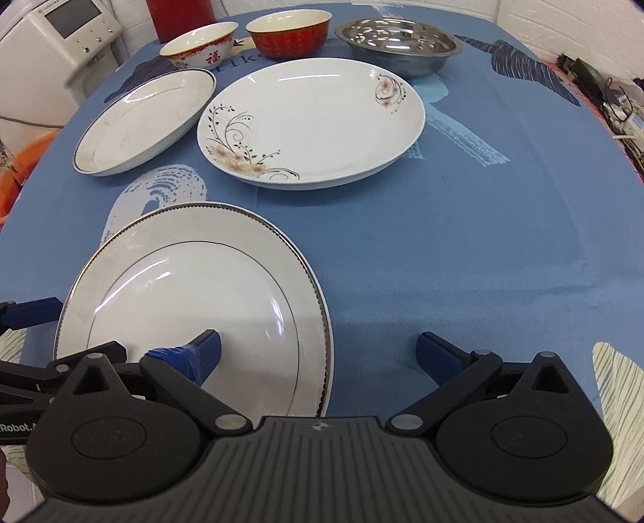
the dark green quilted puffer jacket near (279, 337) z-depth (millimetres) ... dark green quilted puffer jacket not visible
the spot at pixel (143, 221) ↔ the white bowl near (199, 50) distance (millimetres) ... 266
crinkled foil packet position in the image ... not in view
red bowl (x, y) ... (288, 36)
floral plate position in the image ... (310, 120)
